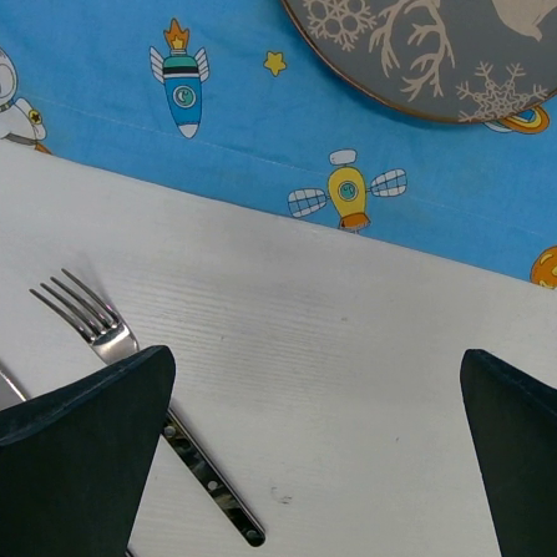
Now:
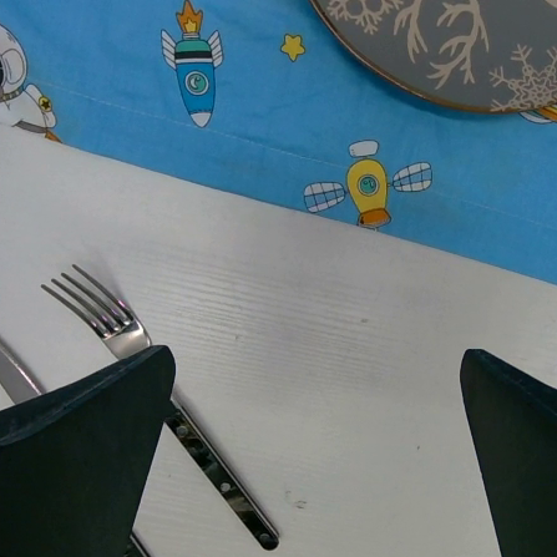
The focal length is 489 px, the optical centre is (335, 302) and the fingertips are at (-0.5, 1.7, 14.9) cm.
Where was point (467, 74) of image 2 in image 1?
[437, 88]
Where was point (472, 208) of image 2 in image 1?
[444, 211]
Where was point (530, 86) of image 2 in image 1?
[492, 99]
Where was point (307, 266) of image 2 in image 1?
[291, 268]
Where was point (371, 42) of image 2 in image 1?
[349, 59]
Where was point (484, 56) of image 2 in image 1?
[450, 72]
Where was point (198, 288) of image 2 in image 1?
[184, 290]
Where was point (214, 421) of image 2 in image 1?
[200, 421]
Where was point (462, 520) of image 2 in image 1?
[441, 509]
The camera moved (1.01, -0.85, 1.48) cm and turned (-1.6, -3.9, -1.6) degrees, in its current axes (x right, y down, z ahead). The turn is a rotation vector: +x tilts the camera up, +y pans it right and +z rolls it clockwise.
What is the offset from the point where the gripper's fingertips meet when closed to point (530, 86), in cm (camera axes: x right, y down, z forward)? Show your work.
In image 1: (492, 99)
Lens distortion: small
With the camera's turn undone = (492, 99) rotated by (1.6, 3.9, 1.6) degrees = (538, 83)
Disparity in x = 538 − 530 = 8 px, too small to triangulate
Estimated depth ≈ 24.3 cm
Right of the camera = (x − centre x) × depth / focal length = (530 − 335) × 24.3 / 489 = 9.7 cm
Down from the camera = (y − centre y) × depth / focal length = (86 − 302) × 24.3 / 489 = -10.7 cm
From the fingertips = (right, down, depth) − fingertips = (9.7, -10.7, 24.3) − (-0.5, 1.7, 14.9) = (10.2, -12.4, 9.4) cm
Is that point where the fingertips would close? no
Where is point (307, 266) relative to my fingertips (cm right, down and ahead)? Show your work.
In image 1: (291, 268)
Lens distortion: small, but there's too little parallax to triangulate reliably
Estimated depth ≈ 27.5 cm
Right of the camera = (x − centre x) × depth / focal length = (307 − 335) × 27.5 / 489 = -1.6 cm
Down from the camera = (y − centre y) × depth / focal length = (266 − 302) × 27.5 / 489 = -2.0 cm
From the fingertips = (right, down, depth) − fingertips = (-1.6, -2.0, 27.5) − (-0.5, 1.7, 14.9) = (-1.1, -3.7, 12.6) cm
Is that point where the fingertips would close? no
